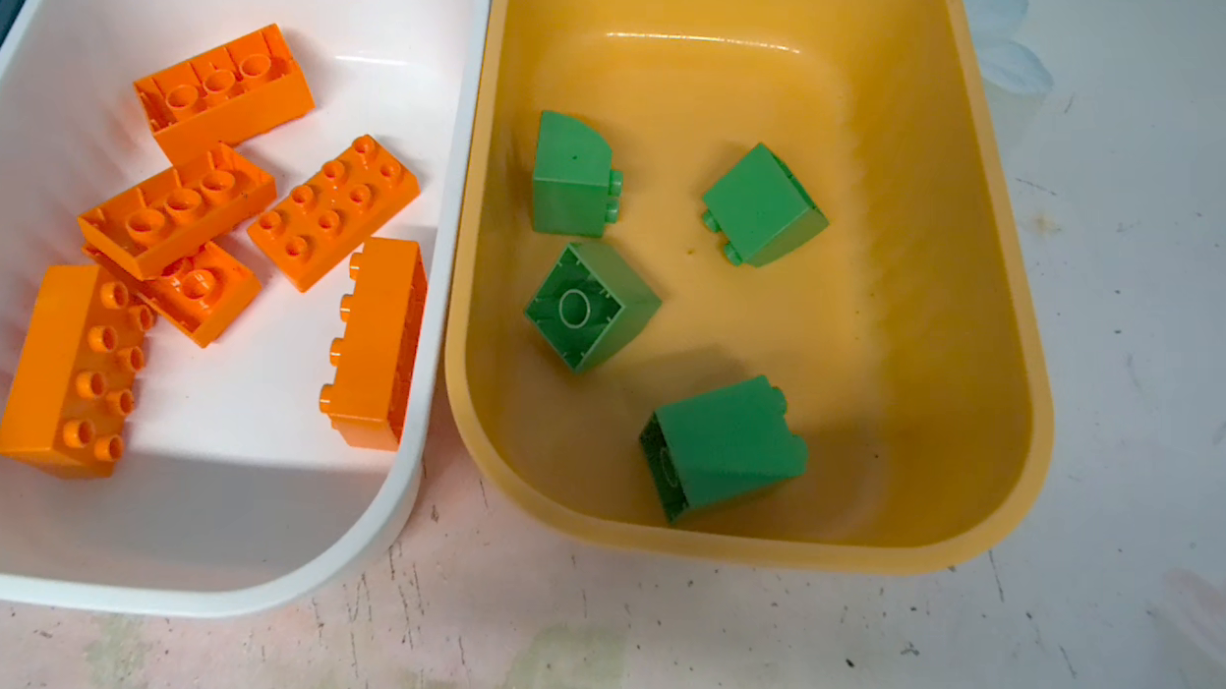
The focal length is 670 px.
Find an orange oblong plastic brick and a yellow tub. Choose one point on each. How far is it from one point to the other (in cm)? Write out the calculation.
Orange oblong plastic brick: at (364, 186), depth ≈ 26.4 cm
Yellow tub: at (718, 18), depth ≈ 30.0 cm
Offset across the image ≈ 17.1 cm
Depth offset = 30.0 − 26.4 = 3.6 cm
Straight-line distance = √(offset across the image² + depth offset²) = √(17.1² + 3.6²) = 17.5 cm
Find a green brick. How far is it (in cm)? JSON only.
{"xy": [757, 202], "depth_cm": 25.0}
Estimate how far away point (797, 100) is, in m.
0.297
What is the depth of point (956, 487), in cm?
19.6
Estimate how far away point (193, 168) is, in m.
0.266
